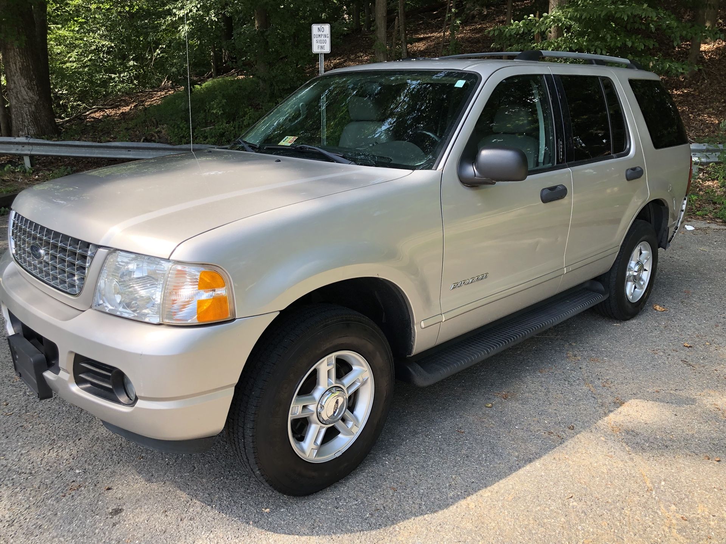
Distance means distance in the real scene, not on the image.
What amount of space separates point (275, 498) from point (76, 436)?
1171mm

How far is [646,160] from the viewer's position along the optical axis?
15.1ft

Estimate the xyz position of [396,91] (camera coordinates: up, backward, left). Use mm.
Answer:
(1027, -3549, -193)

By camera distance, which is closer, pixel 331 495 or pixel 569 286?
pixel 331 495

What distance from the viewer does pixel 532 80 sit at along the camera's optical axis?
147 inches

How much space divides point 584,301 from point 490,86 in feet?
5.74

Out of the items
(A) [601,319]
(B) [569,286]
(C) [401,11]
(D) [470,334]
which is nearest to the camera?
(D) [470,334]

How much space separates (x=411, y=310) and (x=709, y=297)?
3845mm

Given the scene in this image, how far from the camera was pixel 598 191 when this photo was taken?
408cm

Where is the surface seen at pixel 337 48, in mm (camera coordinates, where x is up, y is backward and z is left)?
(7441, -20672, 835)

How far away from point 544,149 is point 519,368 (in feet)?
4.76

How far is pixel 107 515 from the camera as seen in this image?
2627 millimetres

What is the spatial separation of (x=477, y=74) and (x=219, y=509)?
102 inches

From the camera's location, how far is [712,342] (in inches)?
181

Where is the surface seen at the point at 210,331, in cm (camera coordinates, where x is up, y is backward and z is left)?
(-21, -224, 55)

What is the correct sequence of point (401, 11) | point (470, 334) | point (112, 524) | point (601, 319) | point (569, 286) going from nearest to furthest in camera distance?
point (112, 524) < point (470, 334) < point (569, 286) < point (601, 319) < point (401, 11)

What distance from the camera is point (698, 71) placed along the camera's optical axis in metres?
14.7

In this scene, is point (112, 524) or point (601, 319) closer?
point (112, 524)

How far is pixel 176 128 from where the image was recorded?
13.6 meters

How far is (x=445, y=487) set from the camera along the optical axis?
2.88 m

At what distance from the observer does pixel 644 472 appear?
9.88ft

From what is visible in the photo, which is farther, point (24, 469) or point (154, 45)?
point (154, 45)

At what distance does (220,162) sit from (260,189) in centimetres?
73
